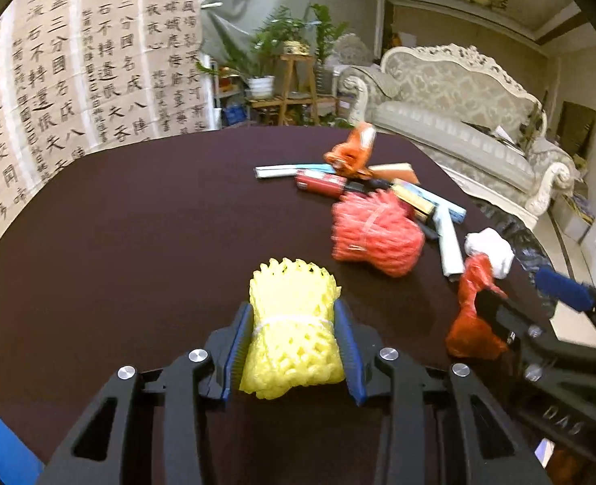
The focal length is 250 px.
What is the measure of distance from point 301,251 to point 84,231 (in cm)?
25.0

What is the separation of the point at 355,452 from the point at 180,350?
0.119 m

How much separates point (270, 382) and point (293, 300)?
39 millimetres

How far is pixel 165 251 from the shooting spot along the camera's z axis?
193 millimetres

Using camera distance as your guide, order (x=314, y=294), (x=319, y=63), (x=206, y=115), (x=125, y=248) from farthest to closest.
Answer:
1. (x=319, y=63)
2. (x=206, y=115)
3. (x=125, y=248)
4. (x=314, y=294)

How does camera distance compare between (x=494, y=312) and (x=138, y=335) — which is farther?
(x=138, y=335)

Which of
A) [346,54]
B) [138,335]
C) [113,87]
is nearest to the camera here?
[138,335]

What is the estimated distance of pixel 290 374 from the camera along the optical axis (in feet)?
0.275

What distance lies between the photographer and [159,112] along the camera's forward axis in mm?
878

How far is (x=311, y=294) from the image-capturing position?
114 millimetres

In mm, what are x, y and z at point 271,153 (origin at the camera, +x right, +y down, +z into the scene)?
(-38, -129, 342)

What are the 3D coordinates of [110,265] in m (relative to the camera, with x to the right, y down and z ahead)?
(-0.169, 0.020, 0.176)

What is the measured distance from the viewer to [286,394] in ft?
0.388

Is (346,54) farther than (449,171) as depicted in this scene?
Yes

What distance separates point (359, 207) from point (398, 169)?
12.7 centimetres

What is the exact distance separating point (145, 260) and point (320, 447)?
0.190 metres

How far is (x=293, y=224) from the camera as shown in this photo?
0.224m

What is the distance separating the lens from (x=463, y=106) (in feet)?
4.990

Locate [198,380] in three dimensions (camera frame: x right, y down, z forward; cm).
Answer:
(-3.1, 4.4, 6.6)

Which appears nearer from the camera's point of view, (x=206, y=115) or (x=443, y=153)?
(x=206, y=115)

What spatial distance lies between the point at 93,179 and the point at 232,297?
36.1cm

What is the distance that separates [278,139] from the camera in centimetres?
38.4

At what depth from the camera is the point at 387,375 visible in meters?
0.070
